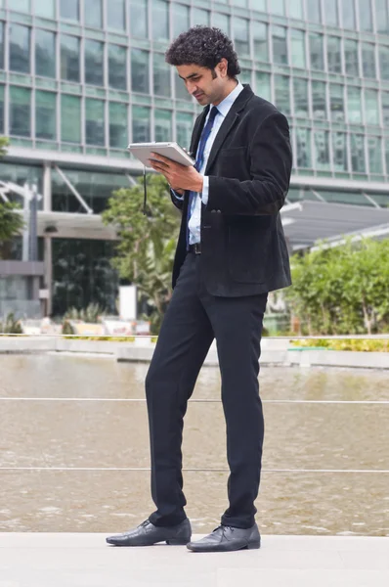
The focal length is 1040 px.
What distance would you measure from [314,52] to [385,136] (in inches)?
266

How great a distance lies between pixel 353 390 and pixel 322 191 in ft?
154

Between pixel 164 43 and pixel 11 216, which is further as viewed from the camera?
pixel 164 43

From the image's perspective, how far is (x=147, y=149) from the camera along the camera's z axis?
12.0 ft

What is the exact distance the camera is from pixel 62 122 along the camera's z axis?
51281mm

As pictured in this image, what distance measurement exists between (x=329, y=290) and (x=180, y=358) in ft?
73.1

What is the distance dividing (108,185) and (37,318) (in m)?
7.68

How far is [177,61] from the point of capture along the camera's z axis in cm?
395

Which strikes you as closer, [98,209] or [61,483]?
[61,483]

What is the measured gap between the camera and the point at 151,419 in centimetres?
404

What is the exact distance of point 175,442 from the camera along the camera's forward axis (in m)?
4.04

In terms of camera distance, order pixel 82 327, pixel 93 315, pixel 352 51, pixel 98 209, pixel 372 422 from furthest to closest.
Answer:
pixel 352 51 > pixel 98 209 > pixel 93 315 > pixel 82 327 > pixel 372 422

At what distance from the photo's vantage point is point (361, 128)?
62188mm

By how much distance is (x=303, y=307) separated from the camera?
90.5 ft

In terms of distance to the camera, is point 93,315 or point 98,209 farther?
point 98,209

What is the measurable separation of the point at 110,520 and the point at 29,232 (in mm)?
42518

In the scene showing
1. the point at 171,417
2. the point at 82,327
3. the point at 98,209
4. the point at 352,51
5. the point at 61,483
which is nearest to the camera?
the point at 171,417

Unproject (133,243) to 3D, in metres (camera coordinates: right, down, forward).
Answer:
(-2.69, -2.22, 45.72)

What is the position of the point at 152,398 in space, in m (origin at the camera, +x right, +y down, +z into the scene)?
(-0.16, 0.41, 4.05)

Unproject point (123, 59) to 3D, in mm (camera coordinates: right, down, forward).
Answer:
(-3685, -12174, 54031)

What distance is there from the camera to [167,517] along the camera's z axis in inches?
157

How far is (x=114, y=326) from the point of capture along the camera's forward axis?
33.1 m

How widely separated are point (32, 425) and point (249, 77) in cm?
4981
